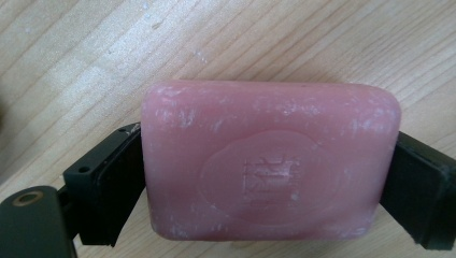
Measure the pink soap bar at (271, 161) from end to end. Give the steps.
Physical span ≈ 7.0 cm
Endpoints: (144, 159), (388, 163)
Apparent span = sqrt((388 - 144)^2 + (163 - 159)^2) = 244 px
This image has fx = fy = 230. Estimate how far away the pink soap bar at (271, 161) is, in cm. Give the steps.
Depth = focal length * physical span / apparent span = 230 * 7.0 / 244 = 6.6 cm
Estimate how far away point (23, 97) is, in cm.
9.0
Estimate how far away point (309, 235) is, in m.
0.072
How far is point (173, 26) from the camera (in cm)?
8.3
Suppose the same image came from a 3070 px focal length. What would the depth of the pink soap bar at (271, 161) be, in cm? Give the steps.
Depth = focal length * physical span / apparent span = 3070 * 7.0 / 244 = 88.1 cm
